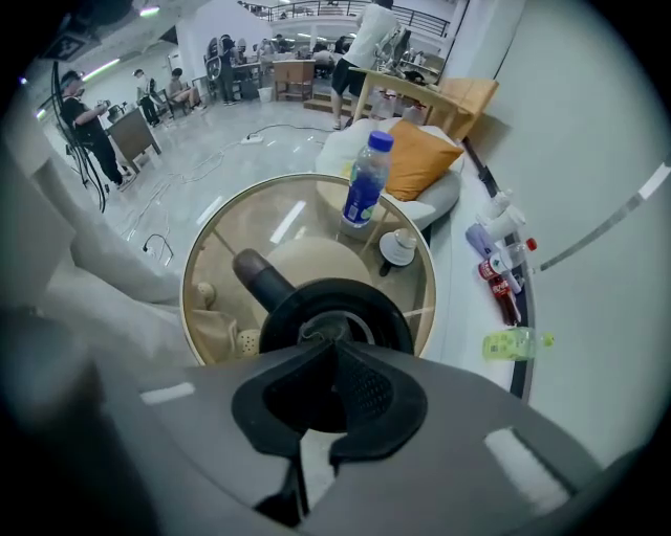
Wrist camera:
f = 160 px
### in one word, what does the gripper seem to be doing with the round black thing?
grasping

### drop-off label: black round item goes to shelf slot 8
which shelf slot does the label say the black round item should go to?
shelf slot 8

### From where this photo was taken, how far away is the spot at (427, 300) in cm?
Approximately 33.2 centimetres

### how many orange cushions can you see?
there's one orange cushion.

### whats closer to the camera the spot at (337, 183) or the spot near (391, 314)
The spot near (391, 314)

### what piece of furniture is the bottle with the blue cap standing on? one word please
table

